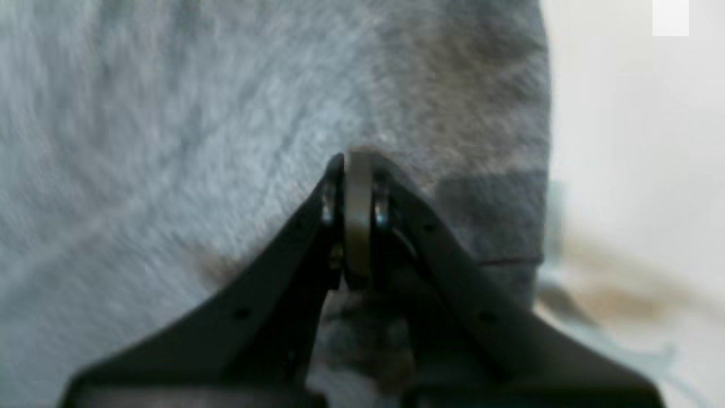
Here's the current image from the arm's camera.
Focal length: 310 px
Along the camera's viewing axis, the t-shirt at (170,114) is 0.122 metres out.
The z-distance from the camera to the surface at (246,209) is 0.125 metres.
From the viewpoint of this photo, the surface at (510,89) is 0.100 metres away.
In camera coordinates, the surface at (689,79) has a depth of 0.090 metres.
